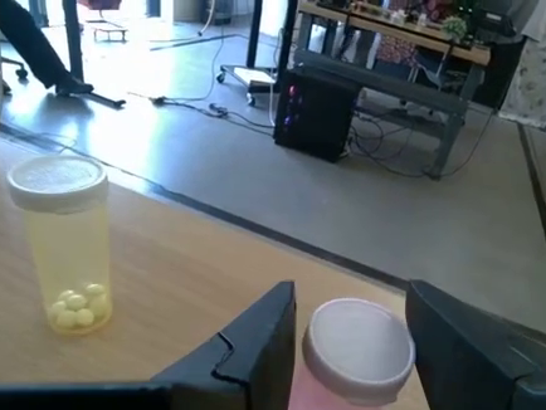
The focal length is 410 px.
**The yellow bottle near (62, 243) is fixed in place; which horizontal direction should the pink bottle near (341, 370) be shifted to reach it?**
Left

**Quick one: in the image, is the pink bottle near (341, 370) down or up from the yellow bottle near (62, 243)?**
Down

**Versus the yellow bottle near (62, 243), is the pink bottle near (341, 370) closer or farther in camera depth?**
Closer

